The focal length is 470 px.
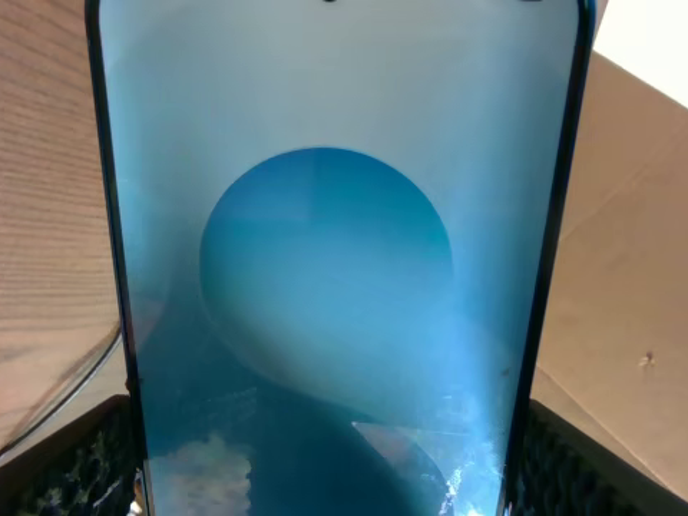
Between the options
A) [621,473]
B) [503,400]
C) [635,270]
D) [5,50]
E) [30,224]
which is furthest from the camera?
[635,270]

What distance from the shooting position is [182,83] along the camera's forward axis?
0.072 metres

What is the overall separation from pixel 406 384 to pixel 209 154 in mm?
53

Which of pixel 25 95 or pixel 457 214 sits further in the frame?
pixel 25 95

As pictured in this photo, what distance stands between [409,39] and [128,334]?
7.1cm

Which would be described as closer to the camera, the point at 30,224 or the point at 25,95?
the point at 25,95

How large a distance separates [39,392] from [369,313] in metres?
0.306

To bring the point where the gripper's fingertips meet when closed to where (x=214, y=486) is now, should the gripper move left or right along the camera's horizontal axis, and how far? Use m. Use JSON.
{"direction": "left", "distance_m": 0.023}

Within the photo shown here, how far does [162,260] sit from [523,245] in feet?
0.204

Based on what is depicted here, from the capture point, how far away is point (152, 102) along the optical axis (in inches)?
2.87

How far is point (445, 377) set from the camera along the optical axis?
0.085m

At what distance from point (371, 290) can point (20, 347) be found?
252mm

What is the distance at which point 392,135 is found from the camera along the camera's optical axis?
0.240 feet

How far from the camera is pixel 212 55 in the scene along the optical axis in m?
0.071

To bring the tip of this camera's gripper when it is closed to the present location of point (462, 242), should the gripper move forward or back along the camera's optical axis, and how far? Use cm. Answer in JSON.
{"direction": "back", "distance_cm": 1.8}

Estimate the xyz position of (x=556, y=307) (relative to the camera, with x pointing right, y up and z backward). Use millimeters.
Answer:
(316, -74, -701)

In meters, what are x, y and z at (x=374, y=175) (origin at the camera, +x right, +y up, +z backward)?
(0.005, 0.013, -0.075)

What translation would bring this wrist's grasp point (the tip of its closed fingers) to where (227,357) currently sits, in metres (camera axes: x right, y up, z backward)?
(-0.018, 0.015, 0.007)

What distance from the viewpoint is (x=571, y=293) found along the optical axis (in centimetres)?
69.6

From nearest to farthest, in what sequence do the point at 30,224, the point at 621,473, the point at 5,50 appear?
the point at 621,473, the point at 5,50, the point at 30,224

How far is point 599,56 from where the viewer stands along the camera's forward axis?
2.318 ft

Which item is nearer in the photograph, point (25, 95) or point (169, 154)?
point (169, 154)

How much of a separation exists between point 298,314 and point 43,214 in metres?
0.168

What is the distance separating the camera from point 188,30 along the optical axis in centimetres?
6.9

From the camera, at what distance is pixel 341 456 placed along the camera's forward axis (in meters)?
0.093

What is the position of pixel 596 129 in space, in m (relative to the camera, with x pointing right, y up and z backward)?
(0.375, 0.190, -0.699)

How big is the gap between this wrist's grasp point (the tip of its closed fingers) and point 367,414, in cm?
1.1
